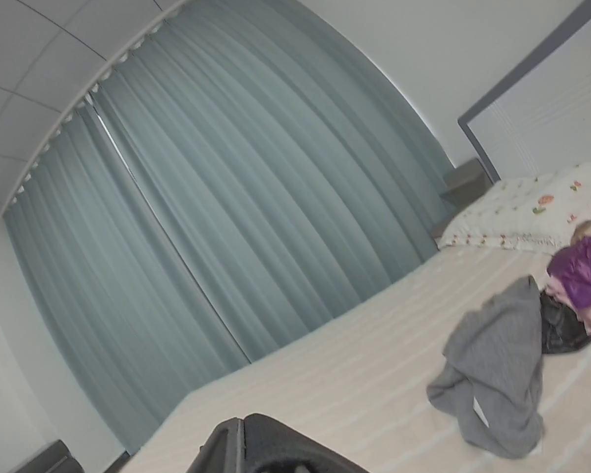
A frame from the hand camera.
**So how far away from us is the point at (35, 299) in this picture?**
about 1.55 m

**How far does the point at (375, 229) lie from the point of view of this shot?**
about 1.47 m

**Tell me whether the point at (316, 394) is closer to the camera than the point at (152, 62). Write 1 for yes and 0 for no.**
1

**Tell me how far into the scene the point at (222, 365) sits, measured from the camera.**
about 1.45 m

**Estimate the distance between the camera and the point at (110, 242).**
about 1.53 m

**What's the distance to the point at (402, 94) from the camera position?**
about 1.50 m

